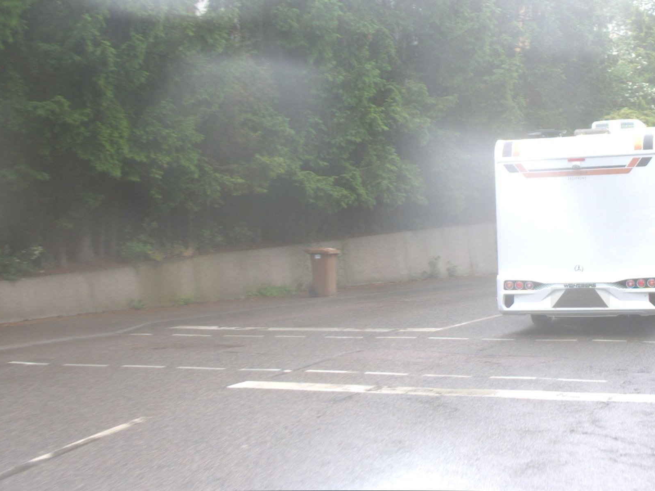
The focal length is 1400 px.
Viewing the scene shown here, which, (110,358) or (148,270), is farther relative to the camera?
(148,270)

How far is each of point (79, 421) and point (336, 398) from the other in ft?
7.58

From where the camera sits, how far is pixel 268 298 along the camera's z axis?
89.1ft

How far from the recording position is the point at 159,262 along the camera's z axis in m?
24.7

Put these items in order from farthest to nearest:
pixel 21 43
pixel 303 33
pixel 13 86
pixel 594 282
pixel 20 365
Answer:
pixel 303 33 → pixel 13 86 → pixel 21 43 → pixel 594 282 → pixel 20 365

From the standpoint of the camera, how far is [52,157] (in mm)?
22838

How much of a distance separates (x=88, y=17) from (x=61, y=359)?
708 centimetres

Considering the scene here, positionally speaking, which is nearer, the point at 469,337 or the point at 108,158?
the point at 469,337

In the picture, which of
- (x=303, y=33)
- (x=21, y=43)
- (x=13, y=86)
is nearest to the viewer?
(x=21, y=43)

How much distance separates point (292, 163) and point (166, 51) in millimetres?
3625

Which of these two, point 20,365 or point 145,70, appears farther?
point 145,70

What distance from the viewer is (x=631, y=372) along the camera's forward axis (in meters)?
14.5

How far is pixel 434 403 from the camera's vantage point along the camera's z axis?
38.8ft

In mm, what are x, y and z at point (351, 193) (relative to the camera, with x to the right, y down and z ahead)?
(463, -1019, 27782)

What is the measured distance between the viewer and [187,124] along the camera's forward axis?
23540 mm

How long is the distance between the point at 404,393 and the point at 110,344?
21.5 ft

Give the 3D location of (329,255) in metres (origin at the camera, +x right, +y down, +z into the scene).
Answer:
(0.03, 0.18, 26.75)

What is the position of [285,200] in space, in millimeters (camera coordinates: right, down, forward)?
(-837, -898, 28375)

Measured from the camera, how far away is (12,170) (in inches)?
851

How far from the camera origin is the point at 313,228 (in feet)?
98.9

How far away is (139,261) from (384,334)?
20.6 feet

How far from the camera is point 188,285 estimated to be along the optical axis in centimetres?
2501

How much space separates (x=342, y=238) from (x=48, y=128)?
36.7ft
